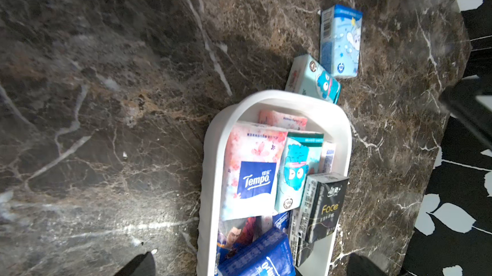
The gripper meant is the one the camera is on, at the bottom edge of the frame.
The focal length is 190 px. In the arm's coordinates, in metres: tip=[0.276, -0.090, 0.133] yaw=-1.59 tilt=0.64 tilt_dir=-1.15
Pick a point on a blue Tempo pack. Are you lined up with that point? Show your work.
Blue Tempo pack: at (255, 275)
Going straight down, the gripper lands at: (215, 218)
Offset right in the image ≈ 0.038 m
Offset up in the image ≈ -0.069 m
Image right, in the arm's axes = (cos(yaw), sin(yaw)) = (cos(-1.59), sin(-1.59)) = (-0.019, -1.000)
Image up, in the arm's axes = (-sin(yaw), cos(yaw)) = (1.000, -0.019)
Move = offset right × image right + offset up × image up = 0.038 × (-0.019, -1.000) + (-0.069) × (1.000, -0.019) = (-0.070, -0.037) m
New position = tip + move = (0.276, -0.090) + (-0.070, -0.037) = (0.206, -0.127) m
Length of the move = √((-0.070)² + (-0.037)²) = 0.079 m
Lined up (within 0.02 m)? 0.079 ≥ 0.02, so no
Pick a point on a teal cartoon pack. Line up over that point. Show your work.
Teal cartoon pack: at (300, 157)
Going straight down, the gripper lands at: (215, 218)
Offset right in the image ≈ 0.084 m
Offset up in the image ≈ 0.032 m
Image right, in the arm's axes = (cos(yaw), sin(yaw)) = (cos(-1.59), sin(-1.59)) = (-0.019, -1.000)
Image up, in the arm's axes = (-sin(yaw), cos(yaw)) = (1.000, -0.019)
Move = offset right × image right + offset up × image up = 0.084 × (-0.019, -1.000) + 0.032 × (1.000, -0.019) = (0.030, -0.085) m
New position = tip + move = (0.276, -0.090) + (0.030, -0.085) = (0.306, -0.175) m
Length of the move = √(0.030² + (-0.085)²) = 0.090 m
Lined up to begin with (within 0.02 m)? 0.090 ≥ 0.02, so no
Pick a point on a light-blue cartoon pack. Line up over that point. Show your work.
Light-blue cartoon pack: at (340, 18)
Going straight down, the gripper lands at: (215, 218)
Offset right in the image ≈ 0.175 m
Offset up in the image ≈ 0.169 m
Image right, in the arm's axes = (cos(yaw), sin(yaw)) = (cos(-1.59), sin(-1.59)) = (-0.019, -1.000)
Image up, in the arm's axes = (-sin(yaw), cos(yaw)) = (1.000, -0.019)
Move = offset right × image right + offset up × image up = 0.175 × (-0.019, -1.000) + 0.169 × (1.000, -0.019) = (0.166, -0.178) m
New position = tip + move = (0.276, -0.090) + (0.166, -0.178) = (0.442, -0.268) m
Length of the move = √(0.166² + (-0.178)²) = 0.243 m
Lined up to begin with (within 0.02 m)? 0.243 ≥ 0.02, so no
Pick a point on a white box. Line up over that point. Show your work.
White box: at (327, 118)
Going straight down, the gripper lands at: (215, 218)
Offset right in the image ≈ 0.132 m
Offset up in the image ≈ 0.064 m
Image right, in the arm's axes = (cos(yaw), sin(yaw)) = (cos(-1.59), sin(-1.59)) = (-0.019, -1.000)
Image up, in the arm's axes = (-sin(yaw), cos(yaw)) = (1.000, -0.019)
Move = offset right × image right + offset up × image up = 0.132 × (-0.019, -1.000) + 0.064 × (1.000, -0.019) = (0.061, -0.133) m
New position = tip + move = (0.276, -0.090) + (0.061, -0.133) = (0.337, -0.223) m
Length of the move = √(0.061² + (-0.133)²) = 0.146 m
Lined up to begin with (within 0.02 m)? 0.146 ≥ 0.02, so no
